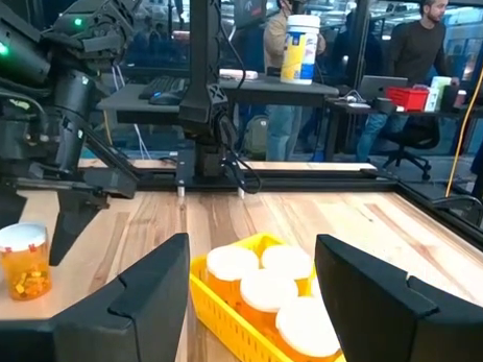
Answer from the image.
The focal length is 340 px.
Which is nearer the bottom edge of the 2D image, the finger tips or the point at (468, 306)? the point at (468, 306)
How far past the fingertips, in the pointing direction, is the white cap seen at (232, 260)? 16.2cm
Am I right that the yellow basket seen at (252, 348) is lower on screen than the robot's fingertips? yes
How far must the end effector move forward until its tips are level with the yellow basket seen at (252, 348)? 9.6cm
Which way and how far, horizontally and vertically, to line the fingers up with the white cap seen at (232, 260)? left 0.5cm and down 11.0cm
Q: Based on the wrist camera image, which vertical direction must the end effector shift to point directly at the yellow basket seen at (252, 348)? down
